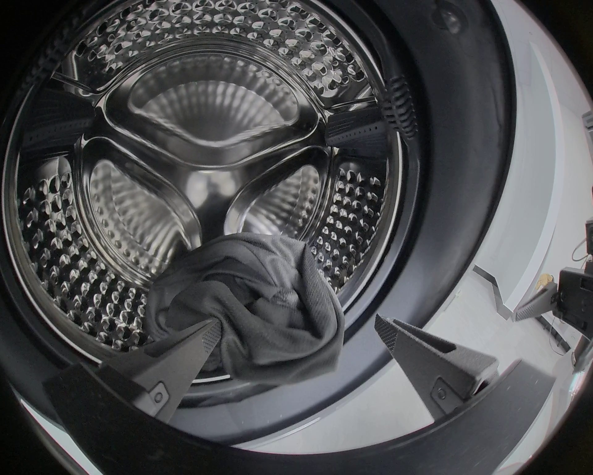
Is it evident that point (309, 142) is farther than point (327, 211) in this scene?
No

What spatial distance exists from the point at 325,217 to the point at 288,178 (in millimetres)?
129

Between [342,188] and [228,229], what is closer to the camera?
[228,229]

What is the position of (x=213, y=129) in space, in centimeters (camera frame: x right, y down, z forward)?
(-12.5, -16.4, 19.9)

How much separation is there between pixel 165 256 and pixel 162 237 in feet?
0.130

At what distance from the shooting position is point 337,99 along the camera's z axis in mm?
245

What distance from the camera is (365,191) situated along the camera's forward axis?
27.3cm

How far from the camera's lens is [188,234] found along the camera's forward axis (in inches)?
9.74

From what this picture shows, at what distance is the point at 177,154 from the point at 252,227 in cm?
17.9

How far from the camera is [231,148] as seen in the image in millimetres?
218

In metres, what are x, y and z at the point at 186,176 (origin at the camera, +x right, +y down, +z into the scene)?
(-0.163, -0.091, 0.203)

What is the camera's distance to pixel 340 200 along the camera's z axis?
0.333 metres

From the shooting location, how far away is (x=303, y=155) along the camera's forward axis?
0.959 ft

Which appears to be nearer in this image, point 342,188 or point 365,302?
point 365,302

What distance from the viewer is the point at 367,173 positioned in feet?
0.851

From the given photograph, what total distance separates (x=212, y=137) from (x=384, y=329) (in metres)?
0.297

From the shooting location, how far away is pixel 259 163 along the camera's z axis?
0.821 feet
